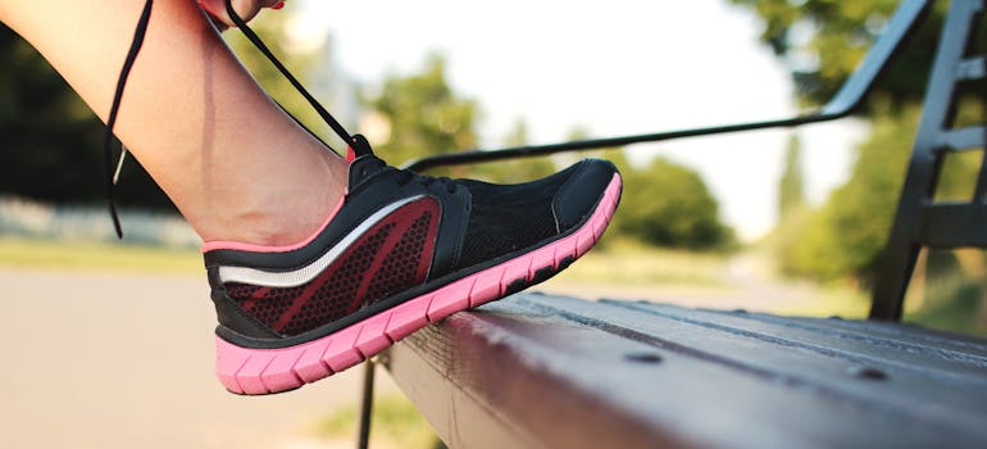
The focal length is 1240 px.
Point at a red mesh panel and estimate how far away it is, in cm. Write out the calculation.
Location: (353, 275)
Edges: (260, 321), (437, 228)
Size in the image = √((437 - 260)² + (321 - 228)²) = 200 px
Real size ≈ 11.7 cm
Depth = focal length × real size / size in the image = 1240 × 11.7 / 200 = 72.5 cm
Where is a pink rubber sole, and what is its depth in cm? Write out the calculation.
Location: (400, 317)
Edges: (227, 386), (612, 217)
Size in the image = √((612 - 227)² + (386 - 217)²) = 420 px
Real size ≈ 24.4 cm
Depth = focal length × real size / size in the image = 1240 × 24.4 / 420 = 72.0 cm
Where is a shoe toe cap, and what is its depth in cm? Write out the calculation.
Location: (582, 193)
Edges: (558, 225), (605, 160)
Size in the image = √((605 - 558)² + (225 - 160)²) = 80 px
Real size ≈ 5.0 cm
Depth = focal length × real size / size in the image = 1240 × 5.0 / 80 = 77.5 cm
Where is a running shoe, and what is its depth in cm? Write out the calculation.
Location: (392, 267)
Edges: (215, 332), (619, 182)
Size in the image = √((619 - 215)² + (332 - 182)²) = 431 px
Real size ≈ 25.4 cm
Depth = focal length × real size / size in the image = 1240 × 25.4 / 431 = 73.1 cm
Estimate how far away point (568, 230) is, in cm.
76.1
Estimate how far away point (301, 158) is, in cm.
74.3
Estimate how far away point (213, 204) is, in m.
0.725
